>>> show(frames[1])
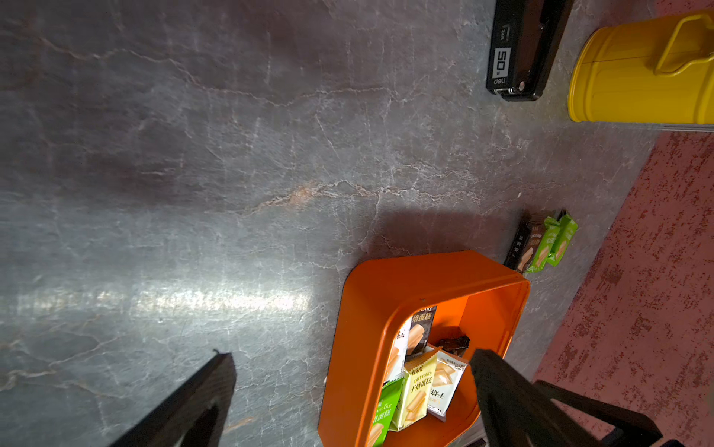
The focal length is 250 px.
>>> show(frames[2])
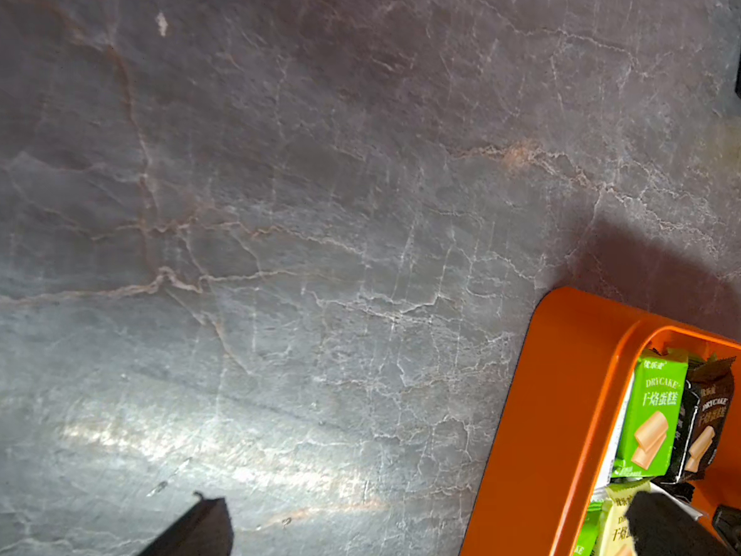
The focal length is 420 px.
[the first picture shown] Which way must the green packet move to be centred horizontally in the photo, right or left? left
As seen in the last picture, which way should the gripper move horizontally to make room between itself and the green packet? left
